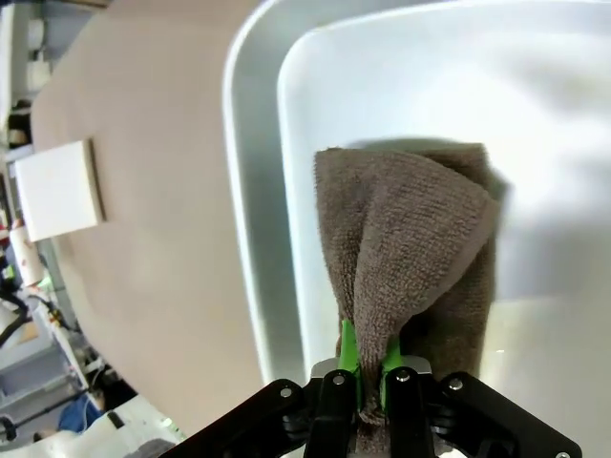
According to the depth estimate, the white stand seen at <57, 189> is 34.5 cm from the camera.
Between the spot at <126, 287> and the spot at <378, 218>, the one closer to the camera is the spot at <378, 218>.
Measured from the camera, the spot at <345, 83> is 14.7 cm away.
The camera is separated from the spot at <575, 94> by 8.9 cm.
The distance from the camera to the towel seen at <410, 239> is 11.3 cm.
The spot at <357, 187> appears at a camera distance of 13.1 cm.
